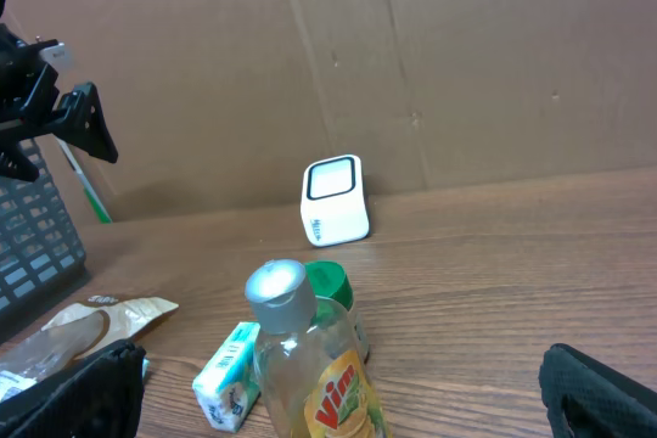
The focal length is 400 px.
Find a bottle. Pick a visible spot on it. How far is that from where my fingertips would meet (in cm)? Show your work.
Where the fingertips would meet: at (352, 362), depth ~ 9.5 cm
Bottle: at (320, 399), depth ~ 19.7 cm
Ahead = object depth - fingertip depth = 19.7 - 9.5 = 10.2 cm
Right of the fingertips ~ -1.6 cm
Down from the fingertips ~ 5.7 cm
Distance = sqrt(ahead**2 + right**2 + down**2) = sqrt(10.2**2 + (-1.6)**2 + 5.7**2) = 11.8 cm
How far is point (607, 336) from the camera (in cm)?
30.1
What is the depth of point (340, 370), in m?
0.201
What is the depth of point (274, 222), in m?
0.688
